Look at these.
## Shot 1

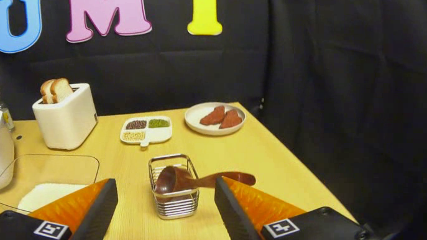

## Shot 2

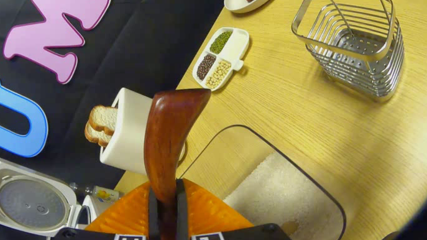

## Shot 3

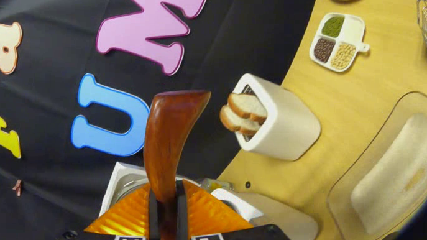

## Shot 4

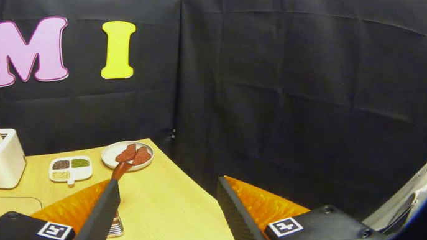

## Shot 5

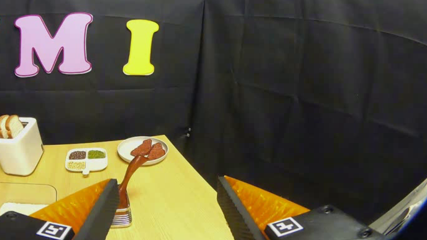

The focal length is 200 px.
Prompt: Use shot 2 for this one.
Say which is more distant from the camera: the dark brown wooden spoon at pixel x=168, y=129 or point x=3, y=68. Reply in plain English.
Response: Point x=3, y=68 lies farther out.

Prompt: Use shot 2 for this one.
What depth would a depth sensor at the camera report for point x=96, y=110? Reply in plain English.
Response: It's 14.5 inches away.

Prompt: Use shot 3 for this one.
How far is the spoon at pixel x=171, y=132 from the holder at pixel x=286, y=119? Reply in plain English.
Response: 12.9 inches

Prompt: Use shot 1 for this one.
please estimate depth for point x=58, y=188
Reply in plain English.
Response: Close to 12.5 inches.

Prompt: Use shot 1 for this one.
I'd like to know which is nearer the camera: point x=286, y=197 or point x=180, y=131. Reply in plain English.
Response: Point x=286, y=197, I think.

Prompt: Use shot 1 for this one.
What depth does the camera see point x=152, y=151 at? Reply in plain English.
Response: 19.6 inches.

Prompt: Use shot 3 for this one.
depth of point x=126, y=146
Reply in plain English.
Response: Approximately 27.5 inches.

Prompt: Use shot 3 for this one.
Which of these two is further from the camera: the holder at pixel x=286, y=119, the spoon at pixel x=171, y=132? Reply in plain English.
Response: Farther: the holder

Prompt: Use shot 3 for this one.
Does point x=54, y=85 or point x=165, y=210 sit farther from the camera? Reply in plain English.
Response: Looks like point x=54, y=85.

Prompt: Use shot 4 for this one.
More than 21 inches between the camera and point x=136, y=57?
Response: Yes.

